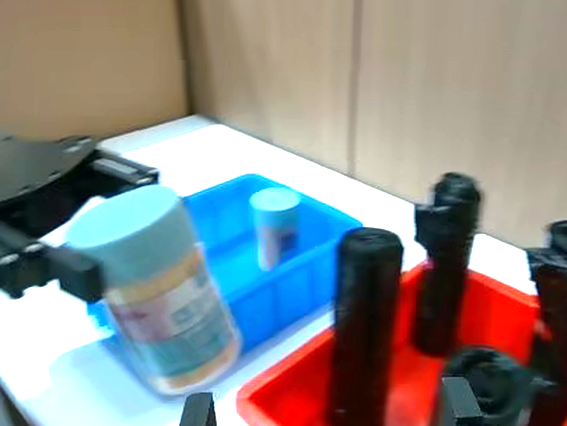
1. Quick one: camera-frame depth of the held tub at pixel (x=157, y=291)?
219 mm.
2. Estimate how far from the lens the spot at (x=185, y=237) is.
Roughly 226 mm.
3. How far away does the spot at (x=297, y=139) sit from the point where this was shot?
Around 861 mm.
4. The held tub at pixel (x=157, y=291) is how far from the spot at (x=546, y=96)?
That's roughly 486 mm.
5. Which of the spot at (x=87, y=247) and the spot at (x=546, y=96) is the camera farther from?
The spot at (x=546, y=96) is more distant.
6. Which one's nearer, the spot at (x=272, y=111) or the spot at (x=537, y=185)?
the spot at (x=537, y=185)
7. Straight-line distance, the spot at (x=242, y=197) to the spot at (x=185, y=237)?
My estimate is 419 mm.
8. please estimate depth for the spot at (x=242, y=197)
It's about 644 mm away.
